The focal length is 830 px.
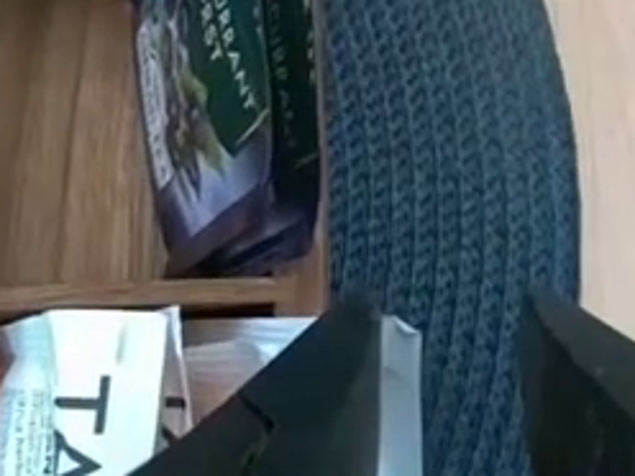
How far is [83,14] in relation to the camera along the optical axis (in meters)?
0.183

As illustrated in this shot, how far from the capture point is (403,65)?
187 millimetres

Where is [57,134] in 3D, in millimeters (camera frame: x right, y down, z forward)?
(-55, -22, 180)

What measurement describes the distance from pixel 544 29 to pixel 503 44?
0.010 metres

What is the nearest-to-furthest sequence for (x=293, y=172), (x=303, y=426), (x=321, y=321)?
(x=303, y=426)
(x=321, y=321)
(x=293, y=172)

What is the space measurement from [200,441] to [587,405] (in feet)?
0.123

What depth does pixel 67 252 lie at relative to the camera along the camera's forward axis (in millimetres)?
176

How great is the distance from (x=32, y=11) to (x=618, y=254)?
13.9 centimetres

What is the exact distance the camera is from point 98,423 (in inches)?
4.29

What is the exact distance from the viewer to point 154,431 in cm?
10.7

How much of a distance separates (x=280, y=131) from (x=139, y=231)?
2.66 inches

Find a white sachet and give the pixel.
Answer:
[387,423]

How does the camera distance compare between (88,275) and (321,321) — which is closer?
(321,321)

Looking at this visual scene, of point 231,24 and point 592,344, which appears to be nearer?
point 592,344

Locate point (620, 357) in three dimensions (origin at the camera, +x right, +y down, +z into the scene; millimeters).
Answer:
(31, 12, 85)

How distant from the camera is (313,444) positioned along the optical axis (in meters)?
0.071

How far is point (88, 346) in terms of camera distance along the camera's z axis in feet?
0.369

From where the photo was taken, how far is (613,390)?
7.6cm
